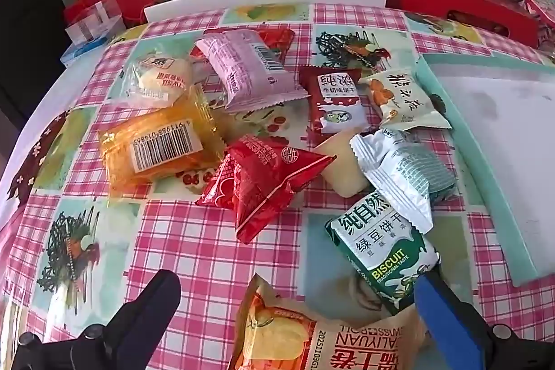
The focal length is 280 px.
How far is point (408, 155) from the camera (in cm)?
15.2
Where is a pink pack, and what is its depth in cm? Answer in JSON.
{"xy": [255, 79], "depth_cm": 19.3}
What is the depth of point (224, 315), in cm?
15.7
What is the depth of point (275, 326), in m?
0.120
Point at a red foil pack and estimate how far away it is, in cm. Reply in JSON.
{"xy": [260, 175], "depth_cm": 15.0}
